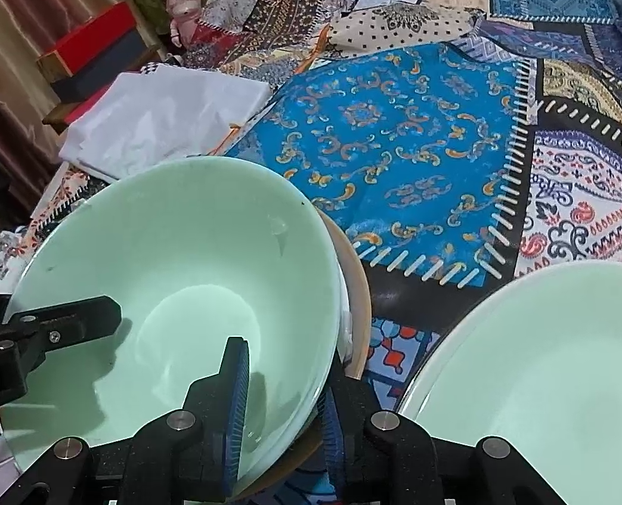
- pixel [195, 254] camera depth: 15.9 centimeters
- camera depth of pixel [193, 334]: 14.9 centimeters
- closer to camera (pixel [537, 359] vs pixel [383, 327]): Pixel [537, 359]
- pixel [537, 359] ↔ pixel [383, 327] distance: 7.7 centimeters
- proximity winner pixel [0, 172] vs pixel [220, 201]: Pixel [220, 201]
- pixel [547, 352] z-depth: 12.9 centimeters
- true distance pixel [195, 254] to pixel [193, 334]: 3.6 centimeters
